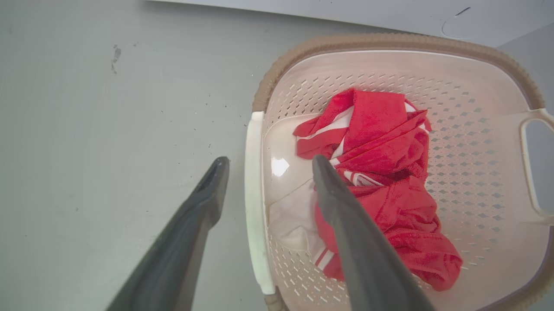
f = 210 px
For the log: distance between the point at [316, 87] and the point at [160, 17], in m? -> The distance of the point at [316, 87] from the point at [160, 17] is about 0.281 metres.
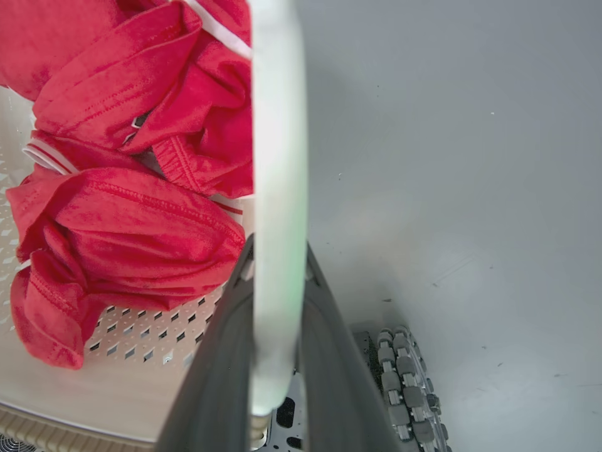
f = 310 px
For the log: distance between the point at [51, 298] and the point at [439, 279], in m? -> The distance of the point at [51, 298] from the point at [439, 279] is about 0.438 metres.
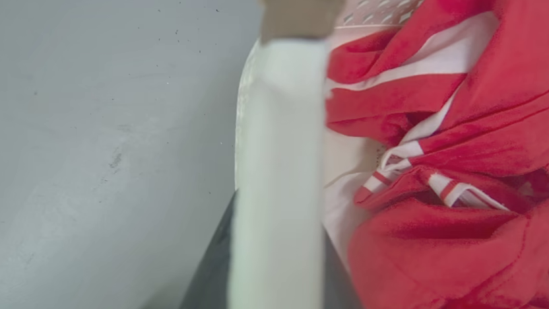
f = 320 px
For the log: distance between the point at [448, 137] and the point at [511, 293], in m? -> The distance of the point at [448, 137] from the point at [511, 293] is about 0.097 metres.
